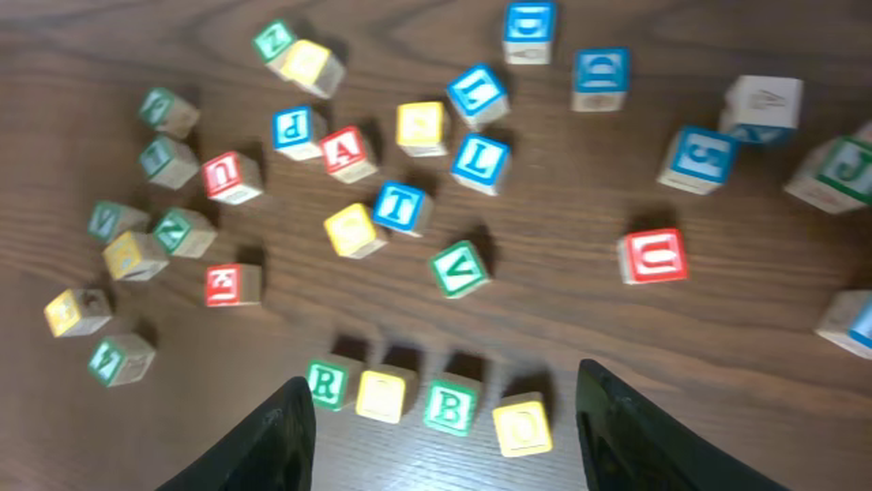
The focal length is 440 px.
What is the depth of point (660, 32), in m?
0.308
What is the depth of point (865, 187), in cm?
24.1
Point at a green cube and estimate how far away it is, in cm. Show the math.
Pixel: (455, 265)
Opposite edges: (448, 249), (470, 293)
Size in the image = sqrt((470 - 448)^2 + (293 - 249)^2) = 49 px
Actual size ≈ 3.3 cm
Distance = focal length * actual size / size in the image = 440 * 3.3 / 49 = 29.6 cm
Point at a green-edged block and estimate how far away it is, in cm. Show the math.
Pixel: (846, 169)
Opposite edges: (842, 192), (866, 143)
Size in the image = sqrt((866 - 842)^2 + (192 - 143)^2) = 55 px
Actual size ≈ 3.0 cm
Distance = focal length * actual size / size in the image = 440 * 3.0 / 55 = 24.0 cm
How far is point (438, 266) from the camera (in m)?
0.298
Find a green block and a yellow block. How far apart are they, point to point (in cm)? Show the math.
Green block: pixel (453, 397), depth ≈ 28.3 cm
Yellow block: pixel (379, 396), depth ≈ 29.6 cm
Offset across the image ≈ 4.9 cm
Depth offset = 29.6 - 28.3 = 1.3 cm
Distance = sqrt(offset across the image^2 + depth offset^2) = sqrt(4.9^2 + 1.3^2) = 5.1 cm
